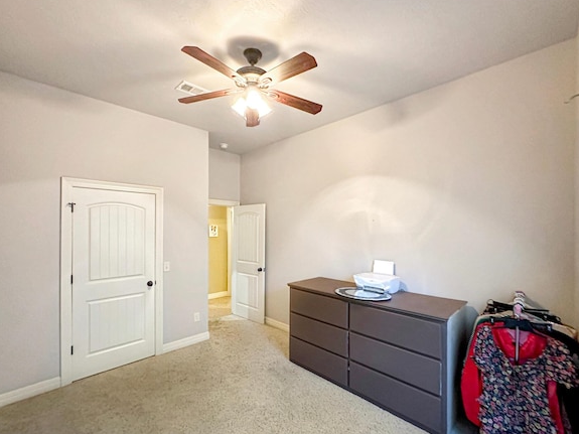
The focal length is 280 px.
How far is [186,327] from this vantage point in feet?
12.2

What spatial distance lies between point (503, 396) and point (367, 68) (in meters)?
2.74

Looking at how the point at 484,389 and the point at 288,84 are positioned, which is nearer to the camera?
the point at 484,389

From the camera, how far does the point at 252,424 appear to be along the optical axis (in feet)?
7.19

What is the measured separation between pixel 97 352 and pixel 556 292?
435 cm

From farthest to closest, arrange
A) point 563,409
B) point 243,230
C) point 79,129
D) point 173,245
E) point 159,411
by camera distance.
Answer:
point 243,230
point 173,245
point 79,129
point 159,411
point 563,409

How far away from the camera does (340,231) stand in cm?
368

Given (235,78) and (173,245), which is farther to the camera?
(173,245)

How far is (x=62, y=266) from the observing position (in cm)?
277

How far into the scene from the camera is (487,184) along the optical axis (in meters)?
2.53

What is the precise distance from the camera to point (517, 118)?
2411mm

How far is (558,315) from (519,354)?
0.59 m

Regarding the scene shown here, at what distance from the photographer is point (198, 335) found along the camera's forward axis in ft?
12.6

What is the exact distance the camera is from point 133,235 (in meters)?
3.28

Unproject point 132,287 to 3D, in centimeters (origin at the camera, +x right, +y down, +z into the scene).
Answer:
(-188, 85, 325)

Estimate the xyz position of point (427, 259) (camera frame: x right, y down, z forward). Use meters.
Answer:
(1.41, 0.44, 2.87)

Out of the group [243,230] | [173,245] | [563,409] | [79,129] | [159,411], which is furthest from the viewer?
[243,230]

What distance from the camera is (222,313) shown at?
5.11m

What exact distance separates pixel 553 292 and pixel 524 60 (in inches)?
74.6

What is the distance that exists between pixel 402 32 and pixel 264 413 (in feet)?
10.6

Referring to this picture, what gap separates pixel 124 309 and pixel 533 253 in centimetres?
410

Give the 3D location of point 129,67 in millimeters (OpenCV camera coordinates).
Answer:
(-1428, -1320, 2486)

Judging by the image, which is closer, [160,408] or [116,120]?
[160,408]
